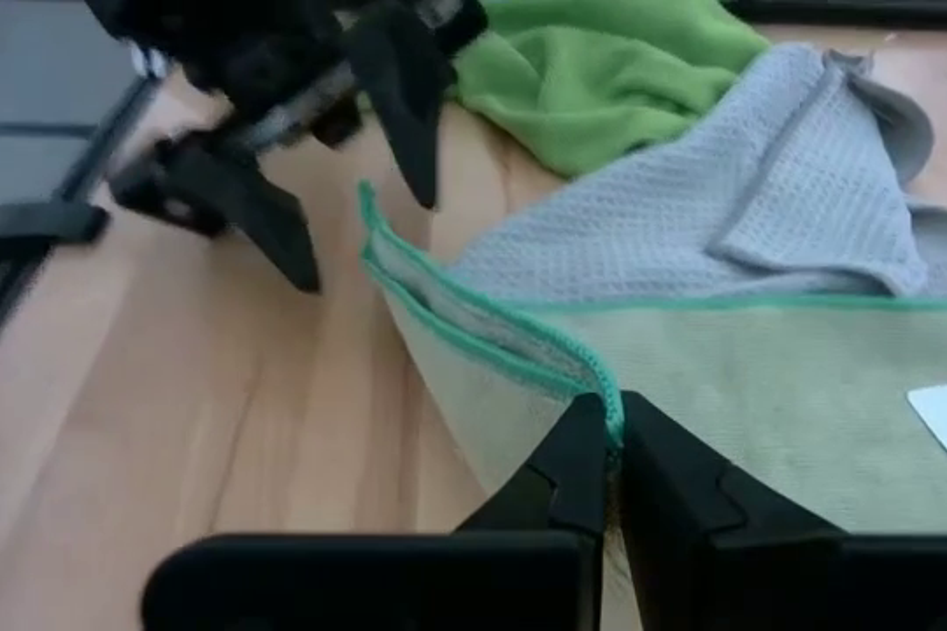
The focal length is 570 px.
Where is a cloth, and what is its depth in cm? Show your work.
Pixel: (595, 76)
Edges: (458, 88), (726, 88)
Span in pixels = 726 - 458 = 268 px
Physical span ≈ 17.2 cm
Depth = focal length · physical span / span in pixels = 570 · 17.2 / 268 = 36.6 cm
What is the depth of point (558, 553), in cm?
3.5
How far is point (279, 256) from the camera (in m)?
0.24
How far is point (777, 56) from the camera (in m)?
0.36
